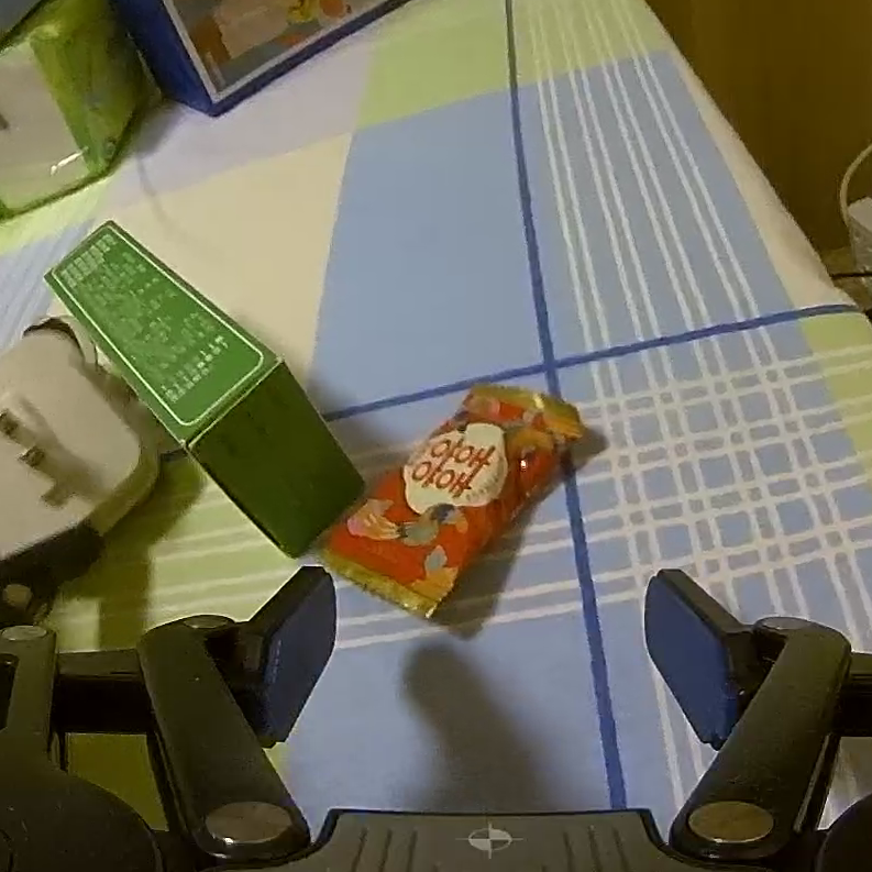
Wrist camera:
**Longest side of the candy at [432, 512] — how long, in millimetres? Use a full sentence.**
Physically, the candy at [432, 512] is about 69 millimetres in length.

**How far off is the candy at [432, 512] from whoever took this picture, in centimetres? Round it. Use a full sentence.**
Looking through the camera, the candy at [432, 512] is about 20 centimetres away.

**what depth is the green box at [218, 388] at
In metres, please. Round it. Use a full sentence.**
From the viewpoint of this photo, the green box at [218, 388] is 0.19 metres away.

